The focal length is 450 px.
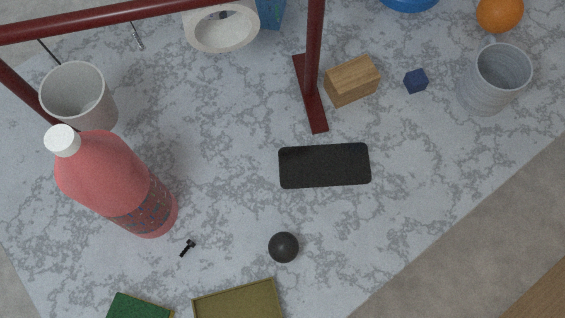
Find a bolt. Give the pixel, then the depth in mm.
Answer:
(187, 247), 700 mm

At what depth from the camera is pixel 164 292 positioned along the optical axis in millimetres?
688

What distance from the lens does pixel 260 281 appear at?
67.4cm

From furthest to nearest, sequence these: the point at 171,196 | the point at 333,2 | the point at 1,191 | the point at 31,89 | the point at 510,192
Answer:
the point at 510,192, the point at 333,2, the point at 1,191, the point at 171,196, the point at 31,89

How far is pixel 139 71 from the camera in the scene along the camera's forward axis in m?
0.827

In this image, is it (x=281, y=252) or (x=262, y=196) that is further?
(x=262, y=196)

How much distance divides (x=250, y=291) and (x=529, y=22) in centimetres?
71.4

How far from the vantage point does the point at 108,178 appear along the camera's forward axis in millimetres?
492

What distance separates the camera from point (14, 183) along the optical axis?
0.755 meters

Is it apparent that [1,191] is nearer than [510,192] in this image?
Yes

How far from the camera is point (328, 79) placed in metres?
0.758

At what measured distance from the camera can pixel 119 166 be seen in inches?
19.71

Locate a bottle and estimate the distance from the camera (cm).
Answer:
(111, 180), 49.5 cm

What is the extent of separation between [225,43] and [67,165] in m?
0.273

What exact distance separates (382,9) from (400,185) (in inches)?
14.07

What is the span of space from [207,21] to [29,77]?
41.5 cm

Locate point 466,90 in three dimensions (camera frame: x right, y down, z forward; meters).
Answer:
(0.311, -0.116, 0.755)

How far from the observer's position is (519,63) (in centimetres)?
73.4

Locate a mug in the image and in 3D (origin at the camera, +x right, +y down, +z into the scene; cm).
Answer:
(497, 71), at (37.9, -15.4, 78.7)

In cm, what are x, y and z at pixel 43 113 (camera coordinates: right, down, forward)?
(-35.1, -6.7, 65.5)

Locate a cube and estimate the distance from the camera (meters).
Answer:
(415, 81), 0.774 meters
